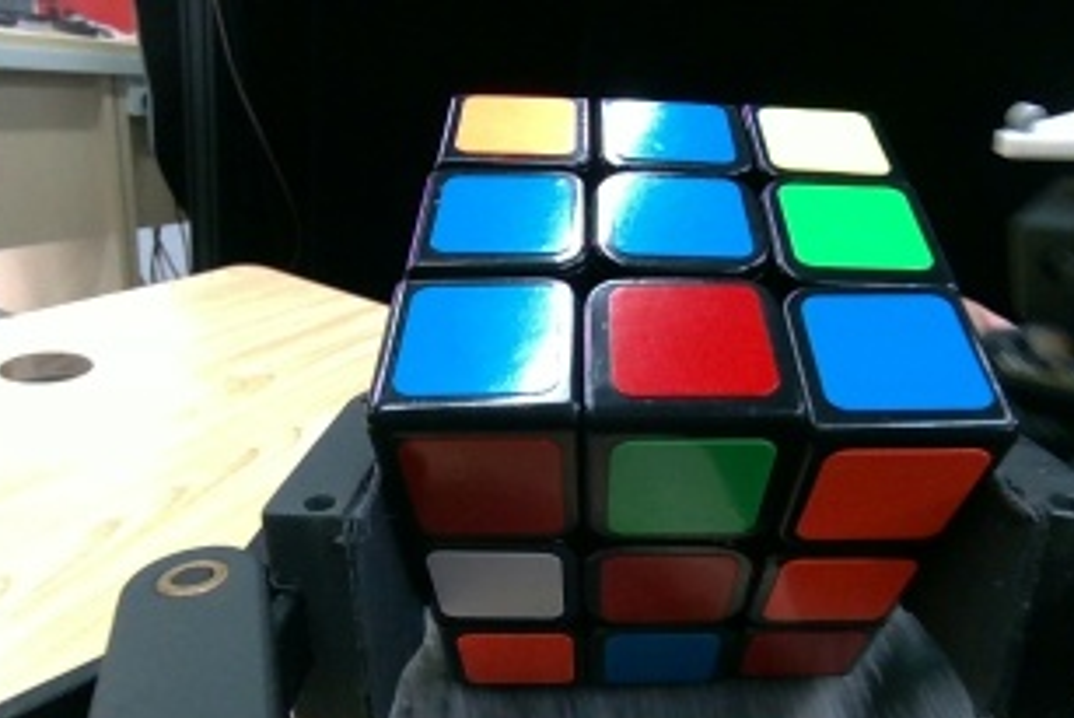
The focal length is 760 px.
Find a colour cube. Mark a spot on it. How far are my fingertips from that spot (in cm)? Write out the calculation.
Where the fingertips would meet: at (645, 463), depth ≈ 11.2 cm
Colour cube: at (694, 425), depth ≈ 7.4 cm
Forward = object depth − fingertip depth = 7.4 − 11.2 = -3.8 cm
Right of the fingertips ≈ 0.1 cm
Down from the fingertips ≈ -0.6 cm
Straight-line distance = √(forward² + right² + down²) = √((-3.8)² + 0.1² + (-0.6)²) = 3.8 cm
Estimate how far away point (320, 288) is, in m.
0.66
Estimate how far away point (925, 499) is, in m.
0.08
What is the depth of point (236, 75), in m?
1.33
